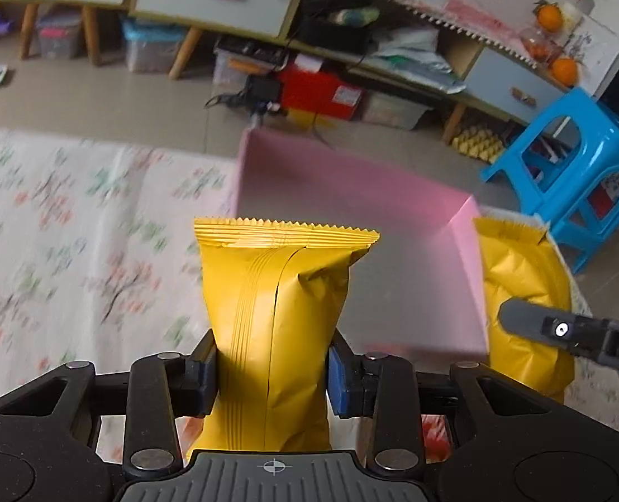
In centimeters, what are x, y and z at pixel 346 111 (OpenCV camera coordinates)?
(10.9, -39.2, 113.0)

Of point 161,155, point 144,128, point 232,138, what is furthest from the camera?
point 232,138

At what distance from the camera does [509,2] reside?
1.12m

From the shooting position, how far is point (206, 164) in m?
0.37

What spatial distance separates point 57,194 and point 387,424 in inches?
12.29

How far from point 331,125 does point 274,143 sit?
0.80 meters

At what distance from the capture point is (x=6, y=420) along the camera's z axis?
0.06m

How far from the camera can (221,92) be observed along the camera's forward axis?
1017mm

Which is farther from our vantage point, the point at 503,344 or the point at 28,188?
the point at 28,188

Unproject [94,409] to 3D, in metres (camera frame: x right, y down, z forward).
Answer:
(-0.048, 0.037, 0.081)

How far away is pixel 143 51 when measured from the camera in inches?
36.35

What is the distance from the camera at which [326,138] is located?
106.7 centimetres

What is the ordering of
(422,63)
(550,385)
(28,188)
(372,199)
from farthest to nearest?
(422,63)
(372,199)
(28,188)
(550,385)

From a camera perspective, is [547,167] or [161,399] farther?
[547,167]

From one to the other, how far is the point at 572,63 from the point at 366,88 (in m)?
0.80

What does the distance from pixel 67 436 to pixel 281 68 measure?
108.0 cm

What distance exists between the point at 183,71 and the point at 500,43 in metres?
0.89

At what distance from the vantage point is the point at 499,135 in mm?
1427

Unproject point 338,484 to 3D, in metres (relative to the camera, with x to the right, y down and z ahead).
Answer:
(0.005, 0.035, 0.056)

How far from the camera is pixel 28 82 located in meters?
0.80

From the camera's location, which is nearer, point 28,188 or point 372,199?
point 28,188

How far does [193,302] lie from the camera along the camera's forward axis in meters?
0.28

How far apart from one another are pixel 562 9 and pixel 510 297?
4.942 feet
